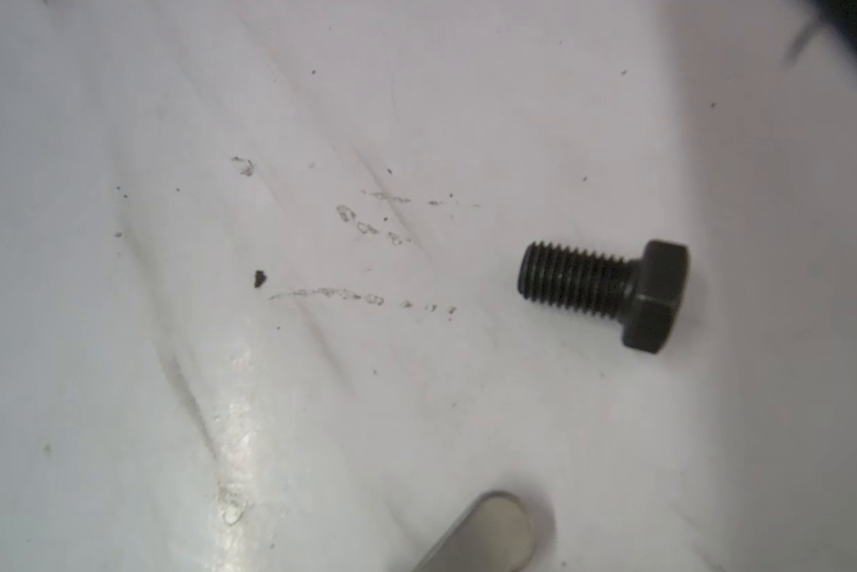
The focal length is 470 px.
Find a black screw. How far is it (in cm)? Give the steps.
Position in the image: (630, 291)
Opposite edges: (521, 268), (680, 302)
Apparent size = √((680 − 521)² + (302 − 268)²) = 163 px
Real size ≈ 3.4 cm
Depth = focal length × real size / apparent size = 470 × 3.4 / 163 = 9.8 cm
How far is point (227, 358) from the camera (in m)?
0.119
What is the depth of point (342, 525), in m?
0.107
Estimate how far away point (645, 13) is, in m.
0.136
